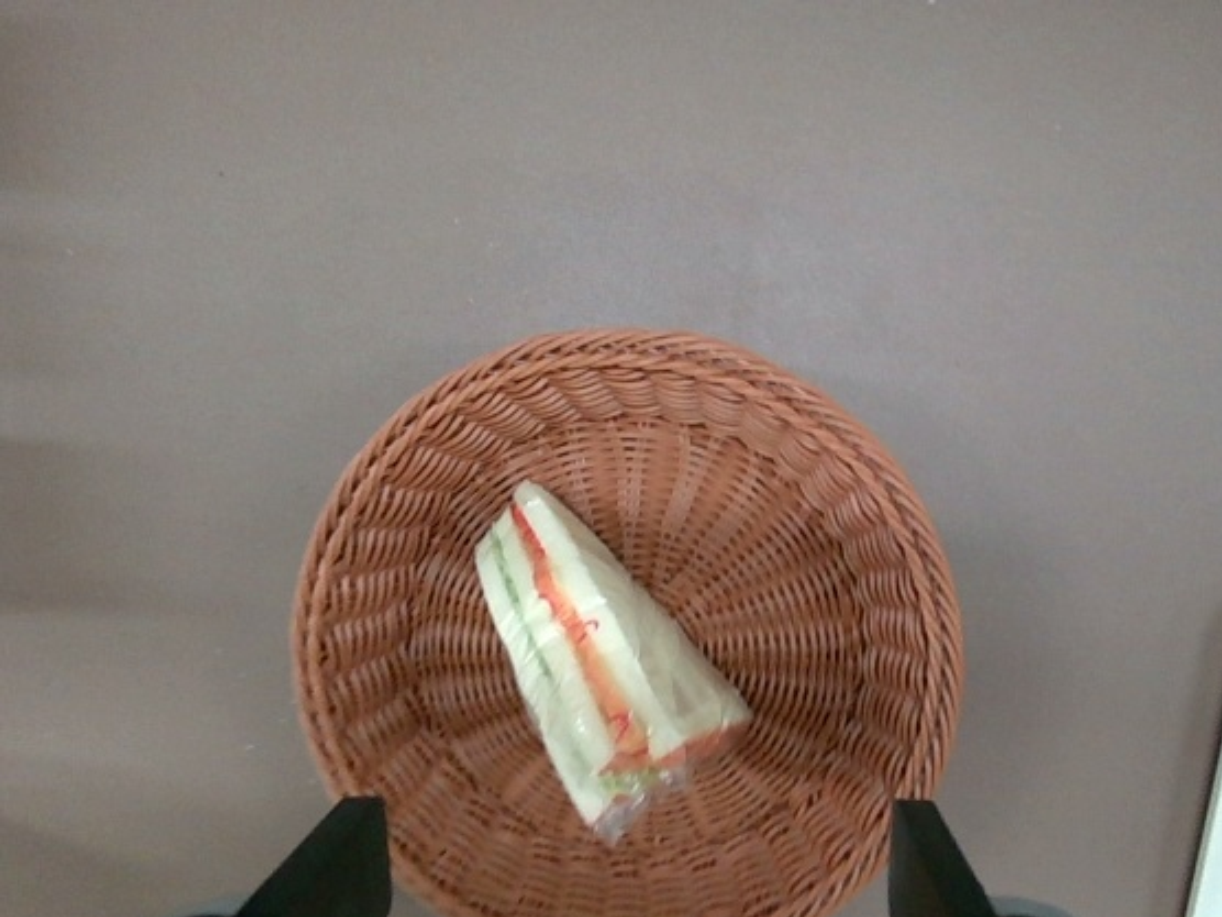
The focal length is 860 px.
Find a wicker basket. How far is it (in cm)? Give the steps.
Pixel: (770, 522)
Endpoints: (446, 913), (806, 387)
Size in the image = sqrt((806 - 446)^2 + (913 - 387)^2) = 637 px
Actual size ≈ 28.8 cm
Distance = focal length * actual size / size in the image = 860 * 28.8 / 637 = 38.9 cm
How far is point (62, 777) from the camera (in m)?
0.44
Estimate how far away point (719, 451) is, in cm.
39.6
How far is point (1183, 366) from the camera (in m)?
0.40
